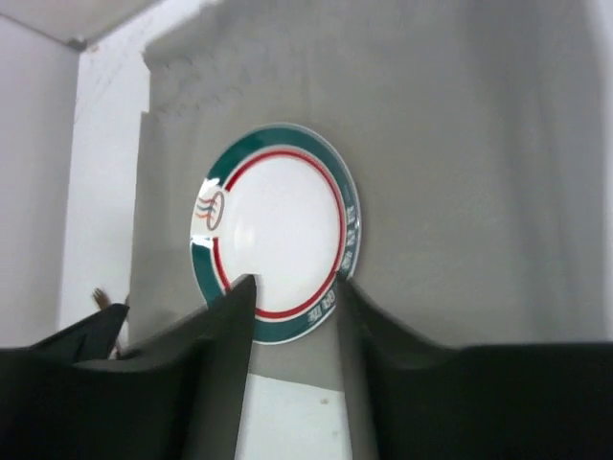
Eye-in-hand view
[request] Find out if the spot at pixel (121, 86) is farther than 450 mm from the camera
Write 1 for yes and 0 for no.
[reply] 1
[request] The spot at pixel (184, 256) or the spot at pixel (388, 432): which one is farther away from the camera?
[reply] spot at pixel (184, 256)
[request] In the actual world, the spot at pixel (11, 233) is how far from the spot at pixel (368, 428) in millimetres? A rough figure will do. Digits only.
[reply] 764
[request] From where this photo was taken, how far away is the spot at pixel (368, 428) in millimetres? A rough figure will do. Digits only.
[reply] 78
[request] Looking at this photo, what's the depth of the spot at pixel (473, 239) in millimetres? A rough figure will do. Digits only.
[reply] 262
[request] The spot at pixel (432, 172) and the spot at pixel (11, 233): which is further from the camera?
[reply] spot at pixel (11, 233)
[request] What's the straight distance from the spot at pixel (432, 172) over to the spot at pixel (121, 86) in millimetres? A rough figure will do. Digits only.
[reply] 508
